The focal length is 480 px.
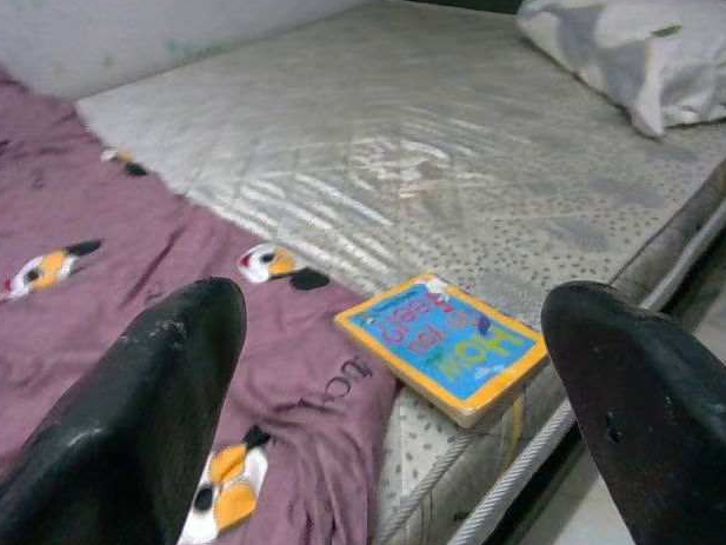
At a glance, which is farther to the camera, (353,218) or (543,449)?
(353,218)

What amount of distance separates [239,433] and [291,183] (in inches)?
18.96

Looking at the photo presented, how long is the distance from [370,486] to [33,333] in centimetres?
43.4

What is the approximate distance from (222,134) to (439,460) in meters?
0.794

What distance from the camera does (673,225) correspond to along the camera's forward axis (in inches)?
25.85

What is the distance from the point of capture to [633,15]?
918 millimetres

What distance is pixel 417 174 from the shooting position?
788mm

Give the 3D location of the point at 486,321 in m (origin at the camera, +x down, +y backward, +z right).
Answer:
(0.054, -0.520, 0.134)

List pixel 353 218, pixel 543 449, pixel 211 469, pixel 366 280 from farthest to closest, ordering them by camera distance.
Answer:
1. pixel 353 218
2. pixel 366 280
3. pixel 543 449
4. pixel 211 469

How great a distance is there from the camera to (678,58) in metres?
0.813

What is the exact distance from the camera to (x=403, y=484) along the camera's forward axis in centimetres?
40.3

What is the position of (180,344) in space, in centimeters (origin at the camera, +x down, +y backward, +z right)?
(1.1, -7.1, -2.7)

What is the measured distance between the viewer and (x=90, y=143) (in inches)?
36.65

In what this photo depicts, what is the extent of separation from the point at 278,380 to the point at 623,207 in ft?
1.791

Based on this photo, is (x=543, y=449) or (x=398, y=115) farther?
(x=398, y=115)

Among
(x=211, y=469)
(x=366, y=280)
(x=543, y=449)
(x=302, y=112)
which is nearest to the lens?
(x=211, y=469)

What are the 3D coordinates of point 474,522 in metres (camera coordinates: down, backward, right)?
(0.229, -0.436, 0.103)

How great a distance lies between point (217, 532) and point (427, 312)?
29.1 centimetres

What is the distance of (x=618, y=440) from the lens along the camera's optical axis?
0.254 feet

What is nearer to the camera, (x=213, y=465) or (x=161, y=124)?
(x=213, y=465)

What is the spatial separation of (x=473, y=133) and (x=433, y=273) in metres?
0.398

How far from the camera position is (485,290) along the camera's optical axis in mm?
576

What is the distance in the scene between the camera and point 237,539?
34.4 centimetres
